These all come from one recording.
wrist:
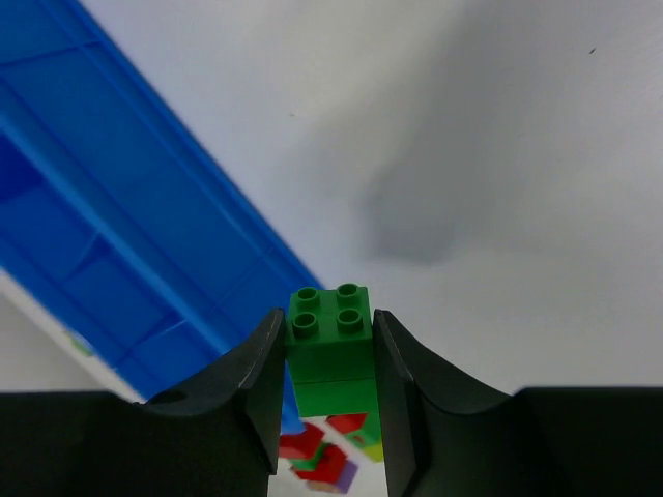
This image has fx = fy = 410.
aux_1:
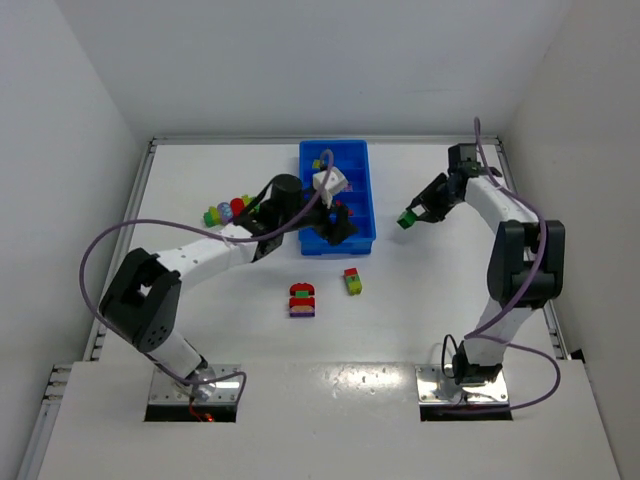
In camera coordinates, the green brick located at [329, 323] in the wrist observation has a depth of 0.15 metres.
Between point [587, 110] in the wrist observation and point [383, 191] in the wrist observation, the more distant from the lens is point [383, 191] in the wrist observation.
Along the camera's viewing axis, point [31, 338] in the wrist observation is 0.78 metres out.
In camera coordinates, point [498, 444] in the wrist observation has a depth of 0.05 metres.
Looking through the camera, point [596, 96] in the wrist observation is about 0.15 metres away.
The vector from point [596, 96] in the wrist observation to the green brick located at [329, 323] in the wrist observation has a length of 0.13 metres.
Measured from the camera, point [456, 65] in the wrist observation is 0.17 metres away.
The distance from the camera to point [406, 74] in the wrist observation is 0.18 metres.
